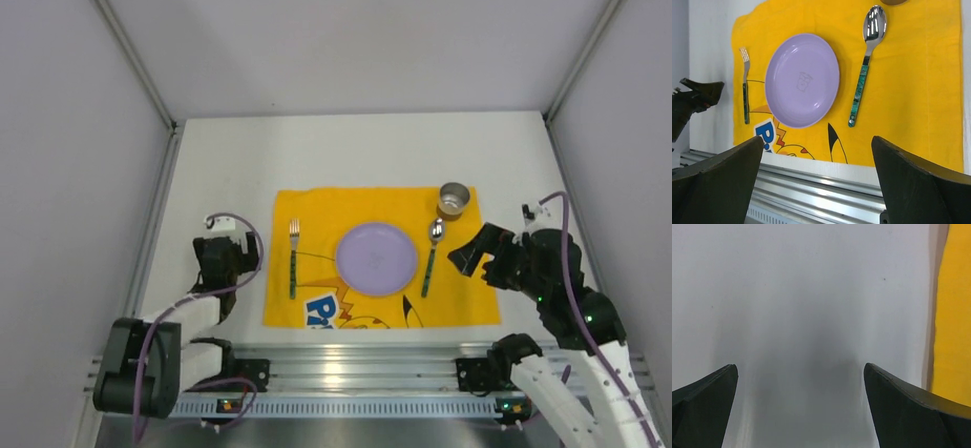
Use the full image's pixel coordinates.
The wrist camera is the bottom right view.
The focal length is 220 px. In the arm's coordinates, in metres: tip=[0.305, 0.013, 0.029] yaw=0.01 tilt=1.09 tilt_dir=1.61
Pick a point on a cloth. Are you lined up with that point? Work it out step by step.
Cloth: at (955, 302)
Going straight down, the gripper lands at: (800, 372)
Error right in the image ≈ 0.115 m
Error up in the image ≈ 0.050 m
Image right, in the arm's axes = (cos(yaw), sin(yaw)) = (cos(0.01), sin(0.01)) = (1.000, 0.010)
Image up, in the arm's axes = (-sin(yaw), cos(yaw)) = (-0.010, 1.000)
Move = error right × image right + error up × image up = 0.115 × (1.000, 0.010) + 0.050 × (-0.010, 1.000) = (0.115, 0.051) m
Target = tip + move = (0.305, 0.013) + (0.115, 0.051) = (0.420, 0.064) m
Length of the move = √(0.115² + 0.051²) = 0.126 m
Lined up (within 0.02 m)? 0.126 ≥ 0.02, so no
